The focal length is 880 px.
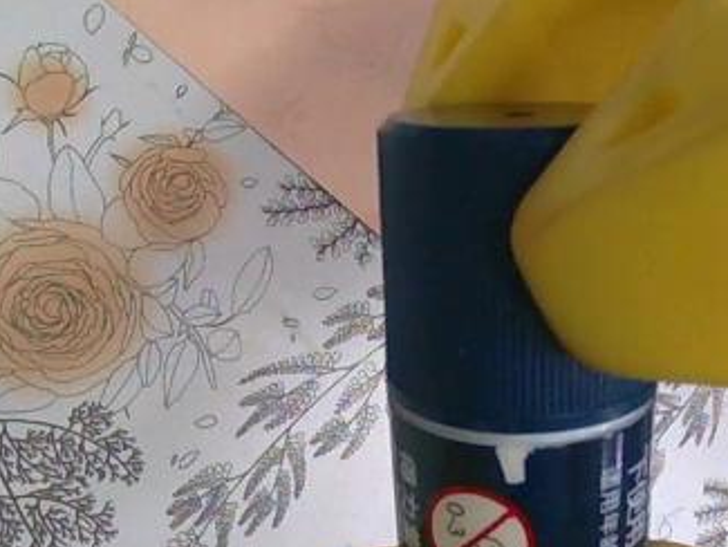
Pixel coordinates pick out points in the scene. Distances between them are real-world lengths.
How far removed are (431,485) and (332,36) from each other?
0.208m

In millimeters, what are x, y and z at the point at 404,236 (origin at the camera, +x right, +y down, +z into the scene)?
(4, -3, 73)

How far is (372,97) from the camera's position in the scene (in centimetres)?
26.5

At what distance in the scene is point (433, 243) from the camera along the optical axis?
7.1cm

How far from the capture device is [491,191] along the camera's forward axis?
0.222 feet

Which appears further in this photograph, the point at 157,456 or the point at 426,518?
the point at 157,456

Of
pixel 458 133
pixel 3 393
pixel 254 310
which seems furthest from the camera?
pixel 254 310

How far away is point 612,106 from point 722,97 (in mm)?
11

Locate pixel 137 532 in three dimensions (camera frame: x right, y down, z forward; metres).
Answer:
(-0.054, 0.063, 0.224)

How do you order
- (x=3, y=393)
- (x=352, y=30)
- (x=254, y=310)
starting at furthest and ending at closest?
(x=352, y=30) → (x=254, y=310) → (x=3, y=393)

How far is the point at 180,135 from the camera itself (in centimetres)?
24.4

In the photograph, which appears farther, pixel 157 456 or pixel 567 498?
pixel 157 456

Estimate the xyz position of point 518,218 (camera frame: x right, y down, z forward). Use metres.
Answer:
(0.012, -0.004, 0.065)

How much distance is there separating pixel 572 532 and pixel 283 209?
188 mm

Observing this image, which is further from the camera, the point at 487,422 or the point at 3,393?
the point at 3,393

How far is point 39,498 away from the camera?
0.712 ft

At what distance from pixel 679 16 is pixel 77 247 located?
194 mm

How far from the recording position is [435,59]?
9.2cm

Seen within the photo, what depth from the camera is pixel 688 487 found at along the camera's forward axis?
0.964ft

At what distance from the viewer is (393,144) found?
0.239 feet

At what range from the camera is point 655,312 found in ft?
0.191

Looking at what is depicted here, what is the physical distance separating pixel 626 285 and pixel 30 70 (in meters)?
0.207

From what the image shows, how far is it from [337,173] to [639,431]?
0.630ft
